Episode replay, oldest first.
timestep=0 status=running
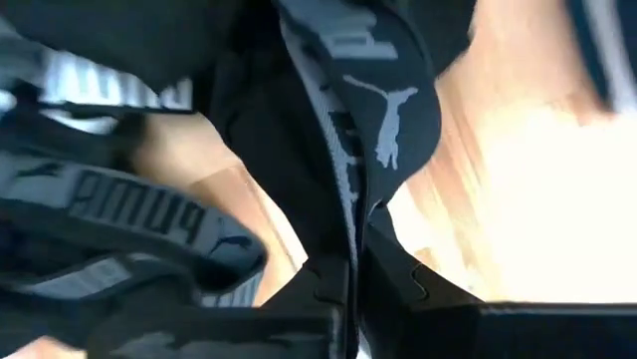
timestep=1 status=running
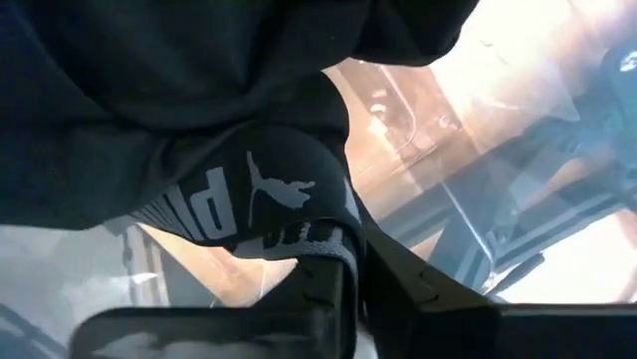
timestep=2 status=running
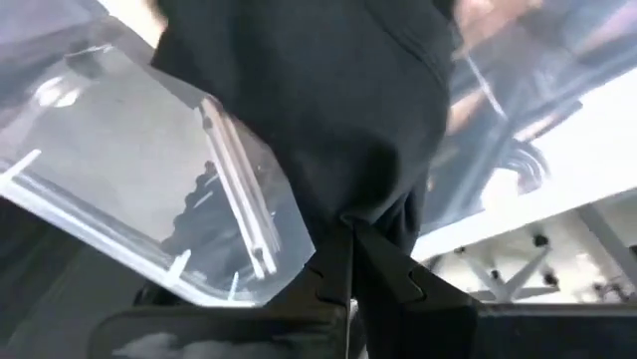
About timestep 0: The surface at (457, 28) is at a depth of 19cm.
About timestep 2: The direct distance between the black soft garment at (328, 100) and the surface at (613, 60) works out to 20cm.
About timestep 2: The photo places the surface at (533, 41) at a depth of 22cm.
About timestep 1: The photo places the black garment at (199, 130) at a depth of 12cm.
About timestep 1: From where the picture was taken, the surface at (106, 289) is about 26cm away.
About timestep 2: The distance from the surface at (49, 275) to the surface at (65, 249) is 15cm.
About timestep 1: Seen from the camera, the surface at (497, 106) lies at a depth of 20cm.
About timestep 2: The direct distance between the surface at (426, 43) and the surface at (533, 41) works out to 11cm.
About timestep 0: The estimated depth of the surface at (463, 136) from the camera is 21cm.
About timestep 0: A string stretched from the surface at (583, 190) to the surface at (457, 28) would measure 14cm.
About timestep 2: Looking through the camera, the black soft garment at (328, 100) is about 16cm away.
